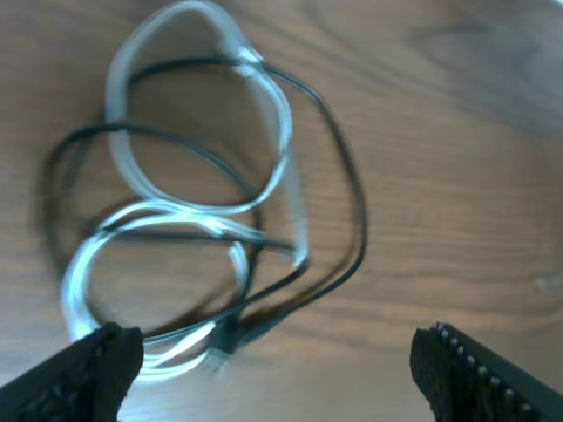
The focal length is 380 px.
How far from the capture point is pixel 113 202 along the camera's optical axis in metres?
0.20

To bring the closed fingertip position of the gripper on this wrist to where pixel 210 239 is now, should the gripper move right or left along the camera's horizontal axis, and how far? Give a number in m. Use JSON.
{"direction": "left", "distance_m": 0.041}

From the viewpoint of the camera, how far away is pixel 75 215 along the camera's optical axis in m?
0.20

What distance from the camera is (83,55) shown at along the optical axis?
0.666ft

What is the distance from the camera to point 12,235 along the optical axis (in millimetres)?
183

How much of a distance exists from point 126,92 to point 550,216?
40.3cm

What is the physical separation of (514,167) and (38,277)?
39.1 centimetres

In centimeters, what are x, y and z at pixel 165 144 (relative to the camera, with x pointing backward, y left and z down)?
(-21.9, 6.7, -3.8)

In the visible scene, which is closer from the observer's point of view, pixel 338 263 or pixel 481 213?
pixel 338 263

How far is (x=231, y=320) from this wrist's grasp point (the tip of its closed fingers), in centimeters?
13.9

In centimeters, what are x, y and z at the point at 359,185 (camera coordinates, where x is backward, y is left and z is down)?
(-27.8, -5.7, -1.8)

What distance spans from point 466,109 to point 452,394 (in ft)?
1.03

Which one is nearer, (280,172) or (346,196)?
(280,172)

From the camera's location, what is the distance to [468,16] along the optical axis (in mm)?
350

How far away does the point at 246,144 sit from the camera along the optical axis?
0.24m

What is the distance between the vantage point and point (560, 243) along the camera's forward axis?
386mm

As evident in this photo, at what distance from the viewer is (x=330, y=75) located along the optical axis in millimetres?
275

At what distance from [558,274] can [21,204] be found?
455 millimetres

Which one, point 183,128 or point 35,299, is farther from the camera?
point 183,128

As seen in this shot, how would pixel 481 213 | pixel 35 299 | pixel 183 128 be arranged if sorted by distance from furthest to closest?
pixel 481 213, pixel 183 128, pixel 35 299

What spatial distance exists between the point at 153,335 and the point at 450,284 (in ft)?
0.77

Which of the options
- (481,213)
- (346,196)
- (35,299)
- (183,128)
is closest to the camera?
(35,299)

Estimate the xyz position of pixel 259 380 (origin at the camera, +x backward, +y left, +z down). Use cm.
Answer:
(-23.3, 1.3, 10.4)

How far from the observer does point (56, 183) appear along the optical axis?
19.3 cm

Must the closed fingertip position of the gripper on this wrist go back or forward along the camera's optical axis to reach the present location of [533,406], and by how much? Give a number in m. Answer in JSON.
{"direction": "back", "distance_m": 0.036}

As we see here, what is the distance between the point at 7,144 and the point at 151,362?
0.13 meters

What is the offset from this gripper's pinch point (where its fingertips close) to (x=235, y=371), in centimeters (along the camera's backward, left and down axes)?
(-13.1, 2.6, 6.2)
